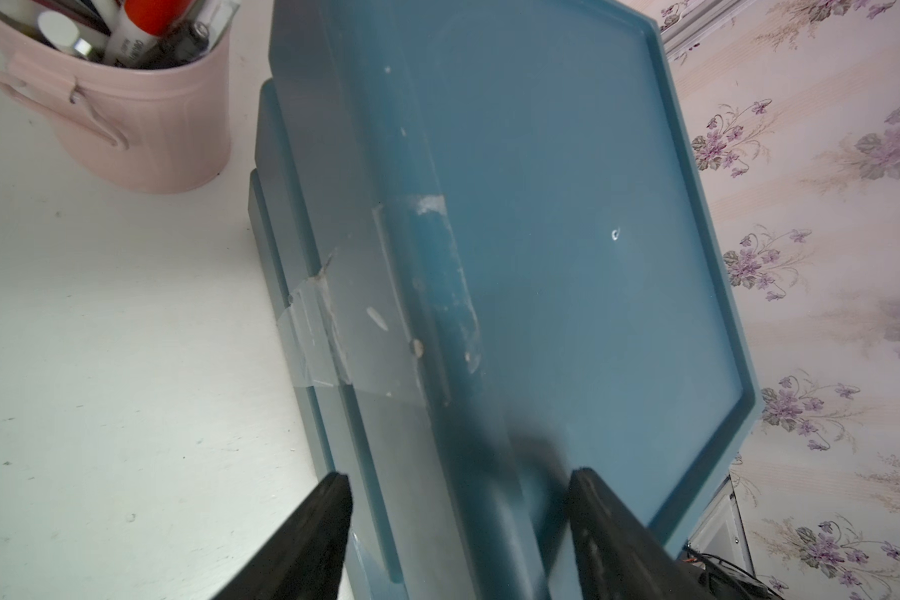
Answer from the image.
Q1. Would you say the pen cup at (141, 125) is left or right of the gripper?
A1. left

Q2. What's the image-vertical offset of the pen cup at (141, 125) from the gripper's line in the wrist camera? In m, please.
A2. up: 0.083 m

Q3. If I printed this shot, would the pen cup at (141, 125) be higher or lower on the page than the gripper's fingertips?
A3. higher

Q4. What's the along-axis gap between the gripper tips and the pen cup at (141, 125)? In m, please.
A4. approximately 0.125 m

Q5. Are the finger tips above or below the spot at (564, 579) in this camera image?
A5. above

